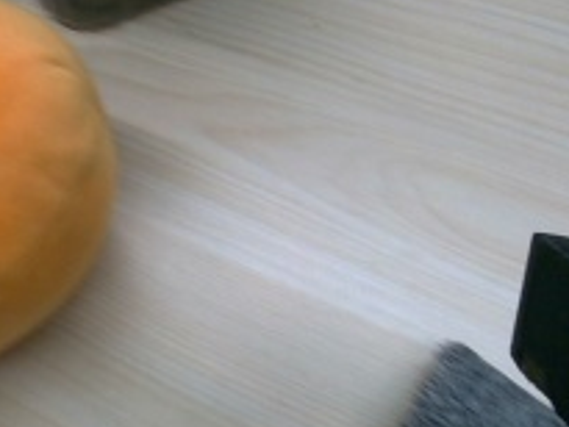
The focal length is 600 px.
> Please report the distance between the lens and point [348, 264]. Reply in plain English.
Seen from the camera, point [348, 264] lies at a depth of 23.7 cm.
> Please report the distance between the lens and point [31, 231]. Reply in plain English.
Seen from the camera, point [31, 231] lies at a depth of 15.2 cm.
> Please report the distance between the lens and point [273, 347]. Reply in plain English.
Seen from the camera, point [273, 347] lies at a depth of 21.6 cm.
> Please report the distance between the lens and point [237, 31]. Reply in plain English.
Seen from the camera, point [237, 31] lies at a depth of 29.6 cm.
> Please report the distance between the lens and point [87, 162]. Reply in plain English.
Seen from the camera, point [87, 162] lies at a depth of 16.4 cm.
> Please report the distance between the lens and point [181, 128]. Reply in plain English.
Seen from the camera, point [181, 128] lies at a depth of 26.1 cm.
